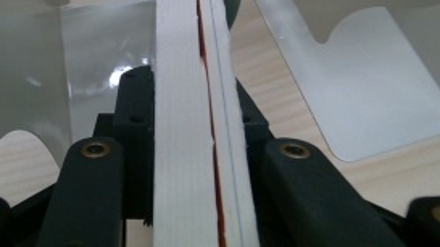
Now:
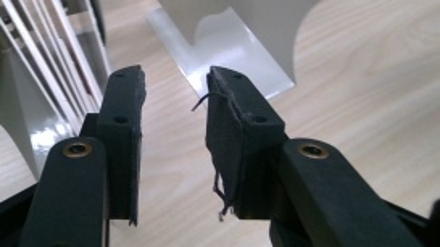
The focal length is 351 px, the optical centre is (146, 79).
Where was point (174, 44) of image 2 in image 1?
[288, 34]
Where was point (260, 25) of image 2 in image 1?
[425, 26]
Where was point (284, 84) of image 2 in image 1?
out of view
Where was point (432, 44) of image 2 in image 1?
out of view
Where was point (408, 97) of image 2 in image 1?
out of view
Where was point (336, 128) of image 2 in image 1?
out of view
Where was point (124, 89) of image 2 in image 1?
on the gripper
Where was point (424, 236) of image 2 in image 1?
on the gripper
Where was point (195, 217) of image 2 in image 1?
out of view
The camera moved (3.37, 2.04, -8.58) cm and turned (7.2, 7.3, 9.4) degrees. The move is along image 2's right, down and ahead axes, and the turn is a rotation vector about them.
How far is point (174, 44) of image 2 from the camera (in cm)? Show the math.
In image 1: (288, 34)
Lens distortion: small
Corrected for the turn = (288, 34) rotated by (-7.2, -7.3, -9.4) degrees = (232, 61)
Disparity in x = 232 - 174 = 58 px
Pixels from centre = 232 - 146 = 86 px
Depth = (focal length * move right - pixels from centre * move ahead) / disparity = (351 * 3.37 - 86 * (-8.58)) / 58 = (1182.87 - (-737.88)) / 58 = 1920.75 / 58 = 33.1 cm
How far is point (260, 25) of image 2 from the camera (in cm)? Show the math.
In image 1: (425, 26)
Lens distortion: small
Corrected for the turn = (425, 26) rotated by (-7.2, -7.3, -9.4) degrees = (347, 36)
Disparity in x = 347 - 260 = 87 px
Pixels from centre = 347 - 146 = 201 px
Depth = (focal length * move right - pixels from centre * move ahead) / disparity = (351 * 3.37 - 201 * (-8.58)) / 87 = (1182.87 - (-1724.58)) / 87 = 2907.45 / 87 = 33.4 cm
